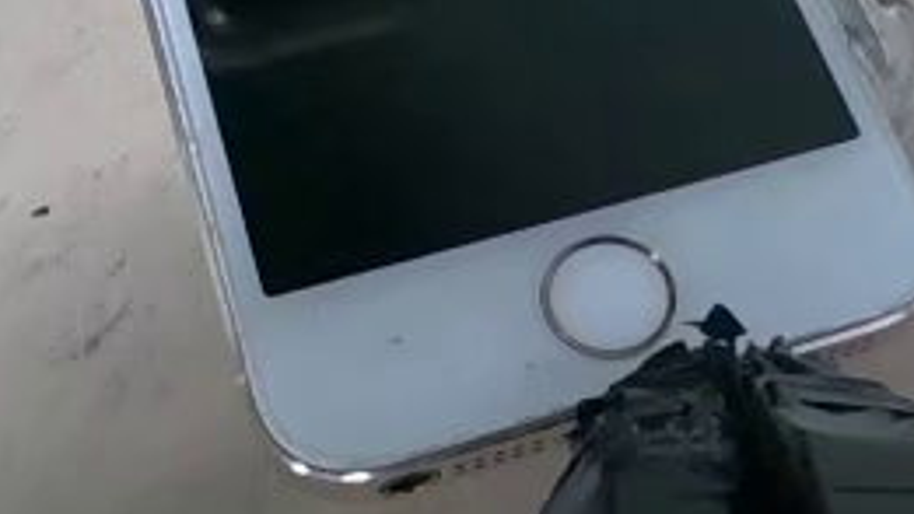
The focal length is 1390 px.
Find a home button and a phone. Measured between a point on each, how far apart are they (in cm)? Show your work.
Home button: pixel (604, 295), depth ≈ 11.9 cm
Phone: pixel (646, 78), depth ≈ 12.6 cm
Gap in the image plane ≈ 2.0 cm
Depth gap = 12.6 − 11.9 = 0.7 cm
Total distance = √(gap in the image plane² + depth gap²) = √(2.0² + 0.7²) = 2.1 cm
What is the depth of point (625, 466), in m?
0.076
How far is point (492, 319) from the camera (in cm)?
11.8
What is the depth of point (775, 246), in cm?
12.1
